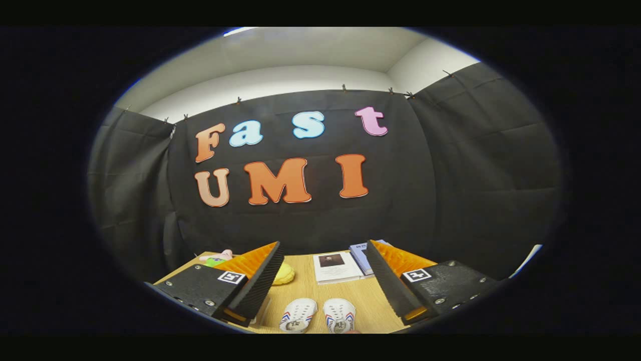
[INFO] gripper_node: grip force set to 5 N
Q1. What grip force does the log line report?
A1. 5 N

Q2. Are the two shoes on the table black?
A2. No, they are mostly white.

Q3. Compute the norm of the vector from the wooden table at pixel [305, 293] to point [330, 254].
A3. Roughly 29.2 centimetres

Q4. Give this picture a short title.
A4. Gripper over a pair of shoes

Q5. i need the depth for point [298, 164]
A5. Roughly 82.4 centimetres

Q6. Does the gap between the lens and the wooden table at pixel [305, 293] exceed 40 centimetres?
A6. Yes

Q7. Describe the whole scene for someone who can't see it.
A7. A round fisheye view shows two gripper fingers reaching over a light wooden table. A pair of white shoes sits between them, with a book and a few other items farther back. Behind the table hangs a black cloth decorated with large colourful letters.

Q8. What is the depth value of point [353, 184]?
A8. Roughly 84.9 centimetres

